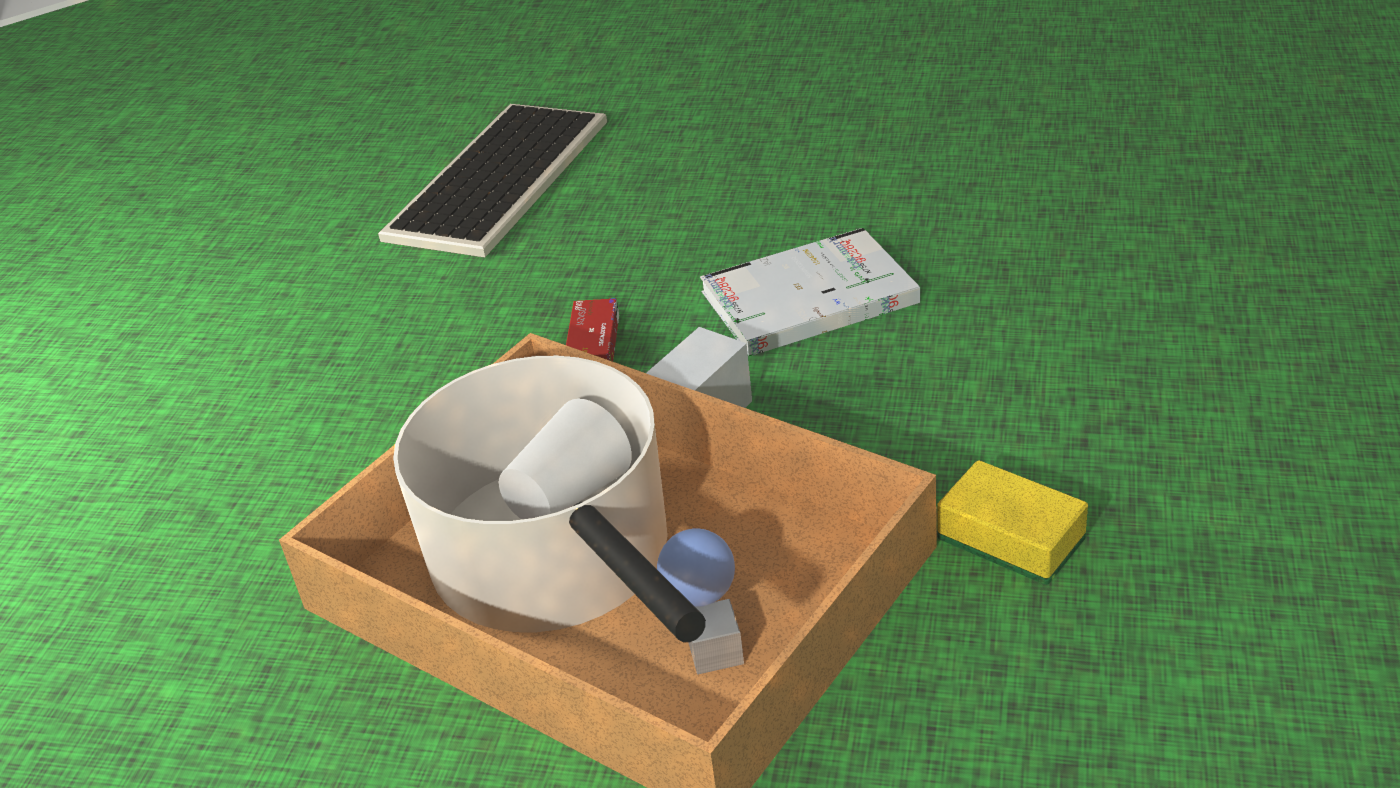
### What's the distance to the pot near (546, 550) from the camera position? Round it. Reply in plain English.
The pot near (546, 550) is at a depth of 109 cm.

### What is the distance between the camera and the keyboard near (493, 180)? Round it. Reply in plain English.
Seen from the camera, the keyboard near (493, 180) lies at a depth of 167 cm.

### How far is the cube near (717, 639) from me, looking through this camera? Round it. Reply in plain English.
The distance between the camera and the cube near (717, 639) comes out to 107 cm.

### If I drew a straight line from the cube near (717, 639) to the keyboard near (493, 180), how long would it be? Round it. Reply in plain English.
The distance from the cube near (717, 639) to the keyboard near (493, 180) is 77 cm.

### Taking 200 cm as the threshold, is the book near (809, 290) beyond it from the camera?
No

### If I'm looking through this camera, how far away is the surface at (548, 543)? Round it. Reply in plain English.
Measured from the camera, the surface at (548, 543) is 108 cm away.

### Guess how far the surface at (843, 642) is from the lens. Round it. Reply in plain English.
The estimated depth of the surface at (843, 642) from the camera is 107 cm.

